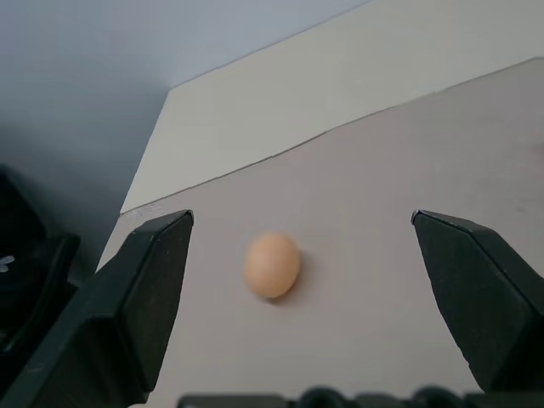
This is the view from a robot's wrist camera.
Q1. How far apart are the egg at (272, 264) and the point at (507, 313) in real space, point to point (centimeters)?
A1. My estimate is 18 cm.

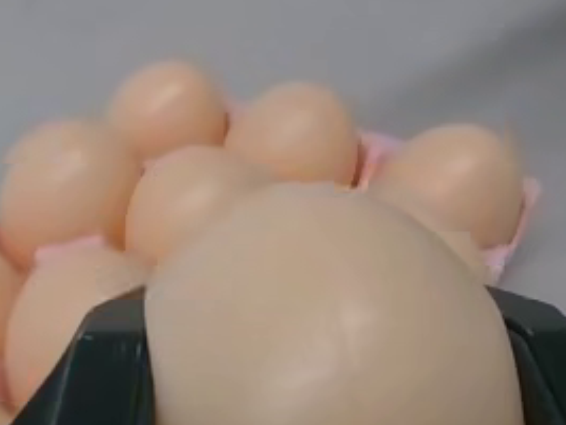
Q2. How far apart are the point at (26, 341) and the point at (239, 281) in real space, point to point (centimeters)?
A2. My estimate is 11 cm.

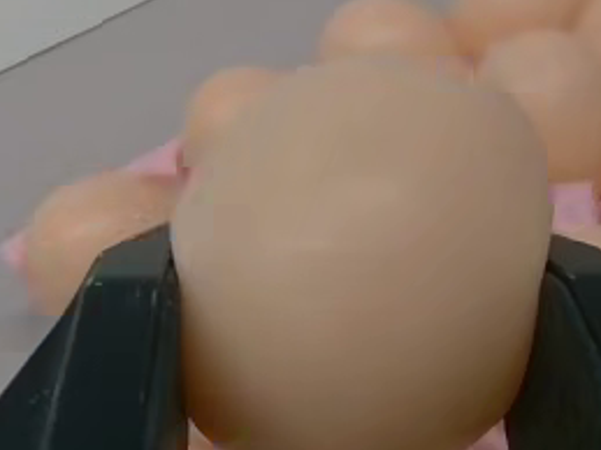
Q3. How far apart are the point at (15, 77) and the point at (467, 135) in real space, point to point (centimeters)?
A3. My estimate is 28 cm.

